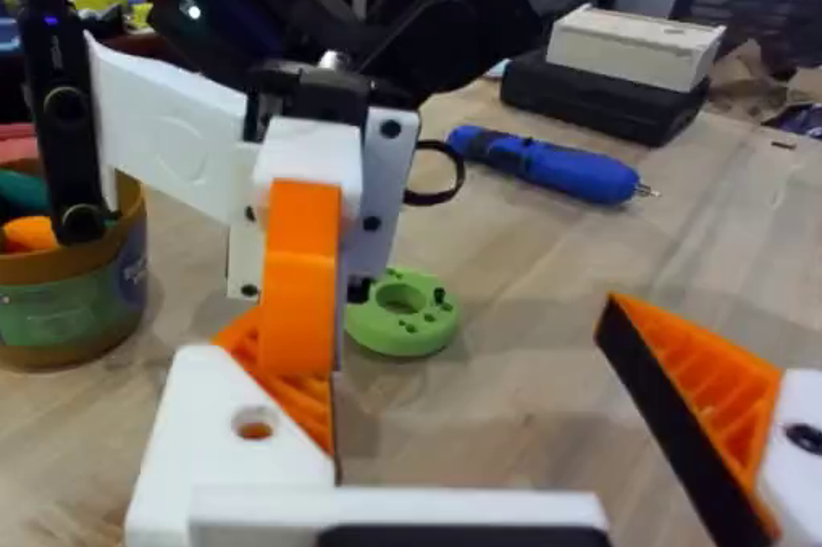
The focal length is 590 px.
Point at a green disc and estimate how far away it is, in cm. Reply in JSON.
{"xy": [401, 323], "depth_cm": 41.6}
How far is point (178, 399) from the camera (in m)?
0.14
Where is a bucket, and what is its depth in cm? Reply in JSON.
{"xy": [49, 304], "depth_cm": 35.7}
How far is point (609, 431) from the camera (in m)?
0.37
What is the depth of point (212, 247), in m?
0.52
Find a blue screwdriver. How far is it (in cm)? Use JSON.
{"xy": [583, 175], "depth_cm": 59.5}
